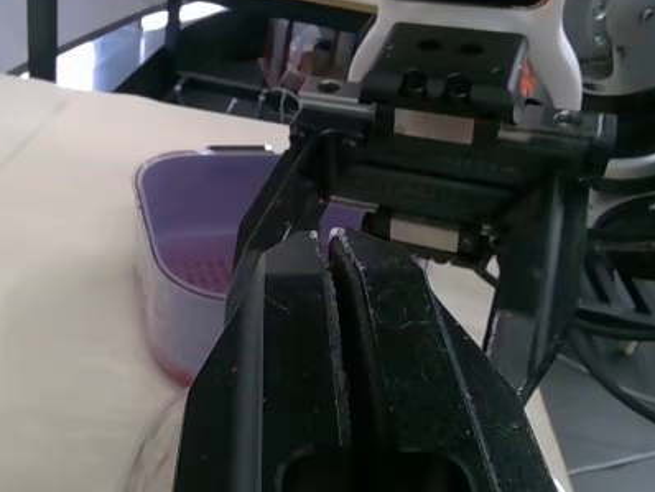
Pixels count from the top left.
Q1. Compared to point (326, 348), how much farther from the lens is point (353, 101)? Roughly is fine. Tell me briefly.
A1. How much farther point (353, 101) is than point (326, 348) from the camera: 0.09 m.

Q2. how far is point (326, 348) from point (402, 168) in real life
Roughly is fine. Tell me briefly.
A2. Measured point to point, point (402, 168) and point (326, 348) are 0.10 m apart.

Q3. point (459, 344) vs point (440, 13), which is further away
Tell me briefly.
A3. Of point (459, 344) and point (440, 13), the camera is farther from point (440, 13).

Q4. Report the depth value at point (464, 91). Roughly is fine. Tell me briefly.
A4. The camera sees point (464, 91) at a depth of 0.15 m.

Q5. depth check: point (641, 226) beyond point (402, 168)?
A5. yes

